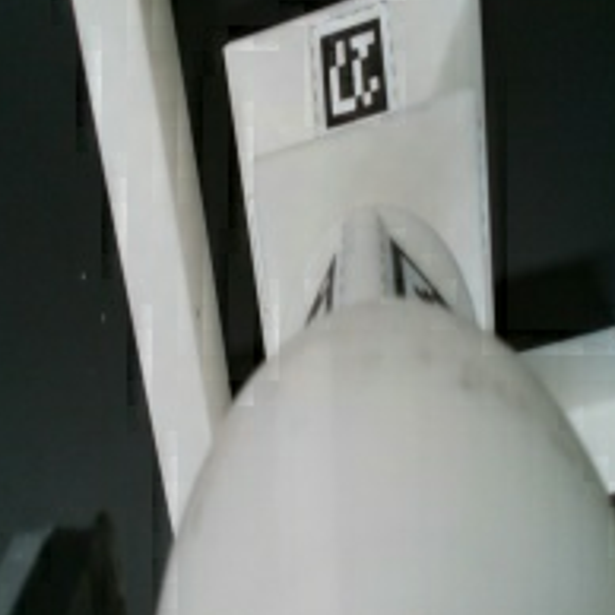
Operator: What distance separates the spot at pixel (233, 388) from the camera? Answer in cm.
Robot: 21.0 cm.
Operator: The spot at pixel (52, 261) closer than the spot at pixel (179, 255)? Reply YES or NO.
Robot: NO.
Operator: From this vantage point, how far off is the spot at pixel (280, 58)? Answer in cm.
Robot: 17.0 cm.
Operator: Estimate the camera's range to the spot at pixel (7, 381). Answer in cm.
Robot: Around 21.7 cm.
